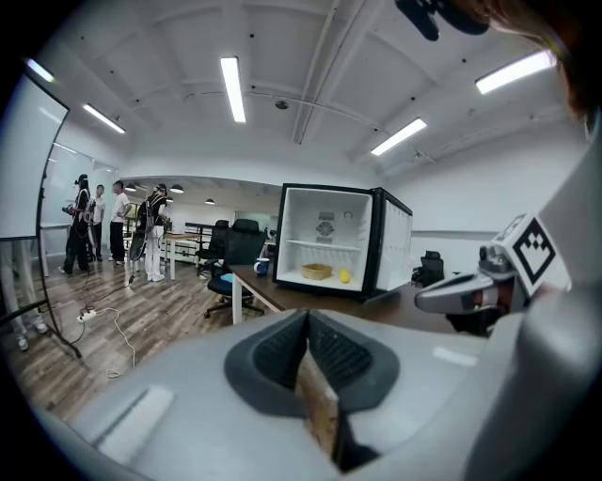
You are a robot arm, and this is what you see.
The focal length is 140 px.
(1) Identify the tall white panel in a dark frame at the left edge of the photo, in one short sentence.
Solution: It looks like a whiteboard on a stand.
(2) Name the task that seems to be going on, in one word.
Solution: Gripping
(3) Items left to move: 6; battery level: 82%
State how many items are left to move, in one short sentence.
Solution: There are 6 items left to move.
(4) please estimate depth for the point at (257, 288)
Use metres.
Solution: 0.61
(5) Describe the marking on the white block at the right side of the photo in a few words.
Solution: Black-and-white square fiducial marker
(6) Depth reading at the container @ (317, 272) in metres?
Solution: 0.63
